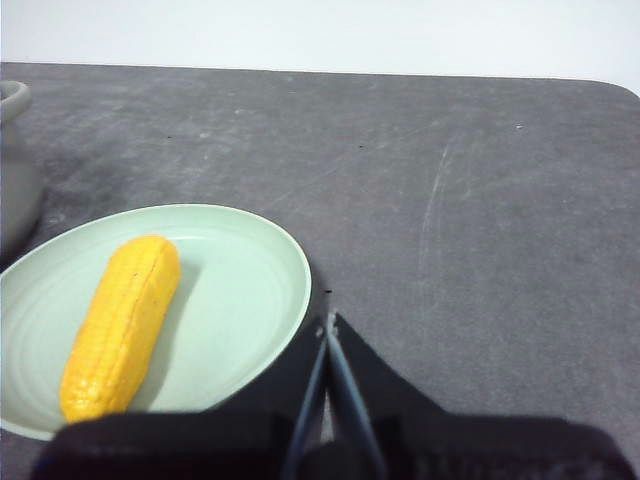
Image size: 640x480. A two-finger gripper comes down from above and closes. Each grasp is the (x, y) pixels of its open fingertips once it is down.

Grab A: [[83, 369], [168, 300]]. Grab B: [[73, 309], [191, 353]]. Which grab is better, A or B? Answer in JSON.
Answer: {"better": "B", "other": "too_narrow"}

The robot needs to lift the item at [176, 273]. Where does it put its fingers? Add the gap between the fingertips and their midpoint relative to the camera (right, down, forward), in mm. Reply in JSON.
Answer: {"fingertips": [[80, 319], [182, 338]], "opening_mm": 67, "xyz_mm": [-118, 54, 270]}

